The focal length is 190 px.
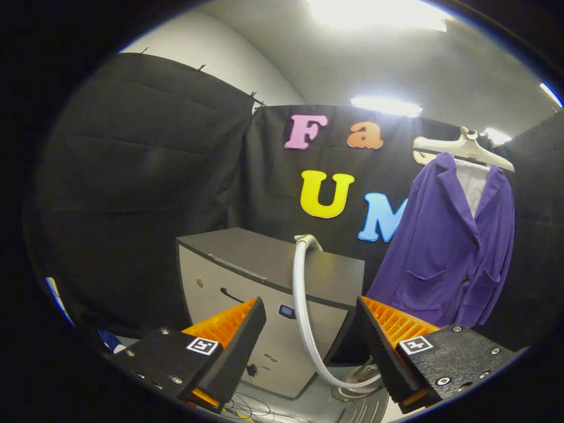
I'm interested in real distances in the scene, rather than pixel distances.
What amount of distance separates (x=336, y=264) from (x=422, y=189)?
1.149 feet

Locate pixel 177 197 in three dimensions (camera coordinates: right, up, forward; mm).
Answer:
(-547, 86, 894)

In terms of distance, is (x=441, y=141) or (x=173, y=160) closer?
(x=441, y=141)

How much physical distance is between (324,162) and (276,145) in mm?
338

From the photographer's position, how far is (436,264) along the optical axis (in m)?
0.369

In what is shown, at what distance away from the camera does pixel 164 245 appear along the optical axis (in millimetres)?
843

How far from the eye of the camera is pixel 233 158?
1201 mm

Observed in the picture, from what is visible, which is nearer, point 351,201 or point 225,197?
point 351,201

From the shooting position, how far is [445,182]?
37.0 centimetres

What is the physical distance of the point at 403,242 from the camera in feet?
1.419

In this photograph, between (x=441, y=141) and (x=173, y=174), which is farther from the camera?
(x=173, y=174)

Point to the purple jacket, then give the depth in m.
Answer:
(448, 247), 0.359 m

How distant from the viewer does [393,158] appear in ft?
3.203

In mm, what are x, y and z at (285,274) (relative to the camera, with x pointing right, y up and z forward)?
(4, -159, 409)

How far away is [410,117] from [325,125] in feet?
2.023

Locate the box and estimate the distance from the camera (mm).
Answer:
(263, 281), 361 mm

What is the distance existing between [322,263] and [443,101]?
3227 mm

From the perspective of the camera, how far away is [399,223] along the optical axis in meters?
0.470

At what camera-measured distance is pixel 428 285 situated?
1.188 feet
